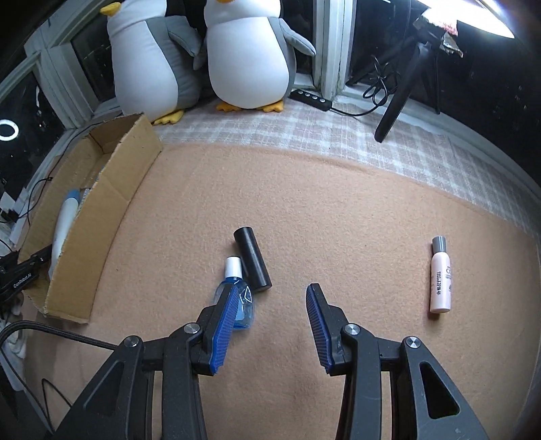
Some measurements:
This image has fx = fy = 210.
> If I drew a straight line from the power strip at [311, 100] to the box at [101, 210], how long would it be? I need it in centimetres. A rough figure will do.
The power strip at [311, 100] and the box at [101, 210] are 32 cm apart.
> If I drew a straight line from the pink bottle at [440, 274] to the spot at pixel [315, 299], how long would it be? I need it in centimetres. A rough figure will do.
The pink bottle at [440, 274] and the spot at pixel [315, 299] are 13 cm apart.
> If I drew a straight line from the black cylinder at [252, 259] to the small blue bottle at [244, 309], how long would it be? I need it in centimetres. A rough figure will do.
The black cylinder at [252, 259] and the small blue bottle at [244, 309] are 4 cm apart.
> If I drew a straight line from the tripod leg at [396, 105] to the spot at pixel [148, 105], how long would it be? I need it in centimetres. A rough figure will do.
The tripod leg at [396, 105] and the spot at pixel [148, 105] are 36 cm apart.
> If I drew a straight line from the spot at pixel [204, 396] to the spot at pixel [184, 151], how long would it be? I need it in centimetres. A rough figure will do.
The spot at pixel [204, 396] and the spot at pixel [184, 151] are 27 cm apart.
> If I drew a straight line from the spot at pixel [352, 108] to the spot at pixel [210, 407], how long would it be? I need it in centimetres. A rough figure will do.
The spot at pixel [352, 108] and the spot at pixel [210, 407] are 41 cm apart.
